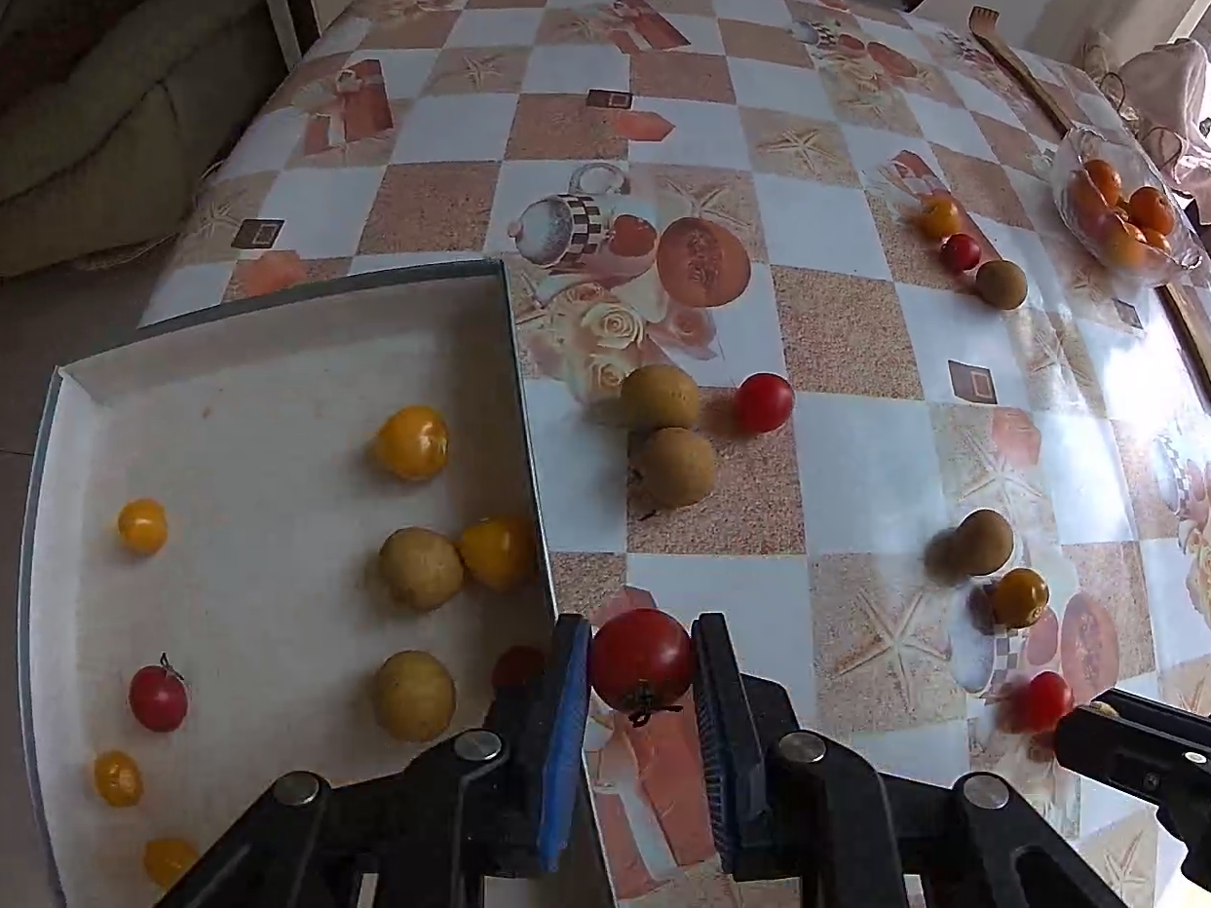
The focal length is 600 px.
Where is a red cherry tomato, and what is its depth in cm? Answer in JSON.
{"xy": [642, 659], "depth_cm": 10.4}
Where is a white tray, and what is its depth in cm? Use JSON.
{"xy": [245, 359], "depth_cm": 20.5}
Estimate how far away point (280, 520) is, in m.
0.19
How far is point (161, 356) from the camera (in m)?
0.18
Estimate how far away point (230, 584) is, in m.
0.17
